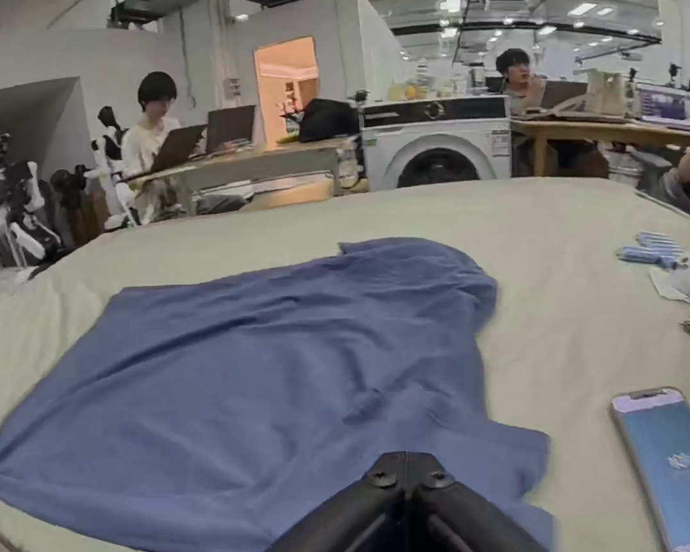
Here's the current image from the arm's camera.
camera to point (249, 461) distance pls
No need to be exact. 1ft.
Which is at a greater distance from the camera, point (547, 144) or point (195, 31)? Point (195, 31).
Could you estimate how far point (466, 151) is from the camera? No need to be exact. 4ft.
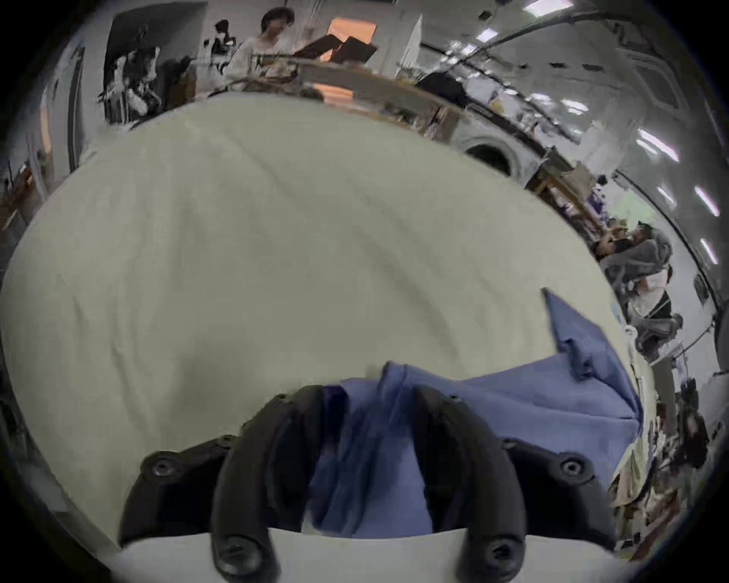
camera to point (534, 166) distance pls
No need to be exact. 3ft.
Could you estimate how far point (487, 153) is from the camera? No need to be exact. 3ft.
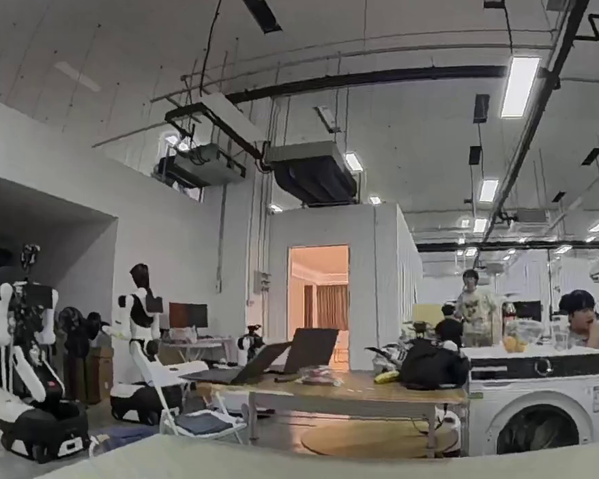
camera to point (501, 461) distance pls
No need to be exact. 3ft.
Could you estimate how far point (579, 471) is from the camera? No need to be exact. 2ft.
